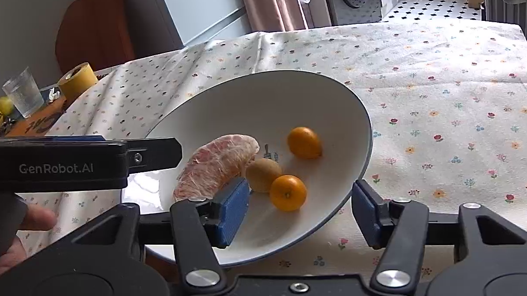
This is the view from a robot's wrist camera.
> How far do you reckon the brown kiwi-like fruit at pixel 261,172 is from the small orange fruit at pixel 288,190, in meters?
Somewhere around 0.030 m.
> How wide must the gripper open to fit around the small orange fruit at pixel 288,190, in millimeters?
Best guess: 26 mm.
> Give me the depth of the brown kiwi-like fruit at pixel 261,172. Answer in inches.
It's 9.2 in away.
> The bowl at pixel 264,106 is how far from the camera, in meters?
0.313 m.
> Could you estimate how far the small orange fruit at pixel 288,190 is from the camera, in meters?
It's about 0.214 m away.
